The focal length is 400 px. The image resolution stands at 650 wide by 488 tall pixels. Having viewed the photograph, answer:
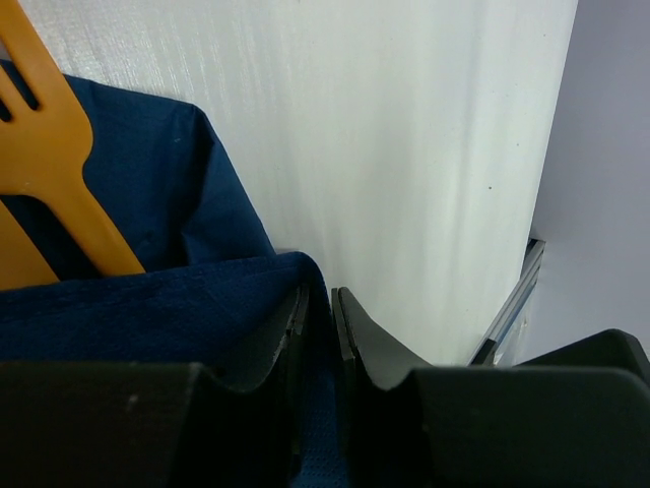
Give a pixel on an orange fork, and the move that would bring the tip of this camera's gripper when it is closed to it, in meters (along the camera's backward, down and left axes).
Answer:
(51, 153), offset (0.076, -0.035, 0.048)

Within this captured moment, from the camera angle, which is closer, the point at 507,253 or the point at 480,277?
the point at 480,277

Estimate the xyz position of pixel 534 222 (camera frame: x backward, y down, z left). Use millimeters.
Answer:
(-587, -36, -309)

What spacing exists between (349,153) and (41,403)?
0.449 feet

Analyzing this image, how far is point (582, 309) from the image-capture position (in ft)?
1.980

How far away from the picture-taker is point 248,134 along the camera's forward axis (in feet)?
0.378

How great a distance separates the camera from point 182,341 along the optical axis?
10.4 centimetres

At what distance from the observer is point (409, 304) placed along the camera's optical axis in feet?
0.818

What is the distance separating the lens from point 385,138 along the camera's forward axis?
172 mm

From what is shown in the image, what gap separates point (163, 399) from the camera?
0.032 metres

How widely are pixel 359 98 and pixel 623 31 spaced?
43.9 cm

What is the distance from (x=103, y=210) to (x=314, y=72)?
7.9 centimetres

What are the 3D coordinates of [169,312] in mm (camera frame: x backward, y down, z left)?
(-99, 17, 39)

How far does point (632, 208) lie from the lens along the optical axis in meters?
0.495

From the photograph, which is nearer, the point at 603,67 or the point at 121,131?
the point at 121,131

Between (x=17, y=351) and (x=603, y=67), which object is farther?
(x=603, y=67)

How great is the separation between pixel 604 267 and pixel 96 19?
2.132ft

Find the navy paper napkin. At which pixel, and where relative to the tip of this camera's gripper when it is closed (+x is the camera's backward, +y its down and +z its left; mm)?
(152, 305), offset (54, -4, 38)

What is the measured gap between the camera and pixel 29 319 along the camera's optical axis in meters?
0.078
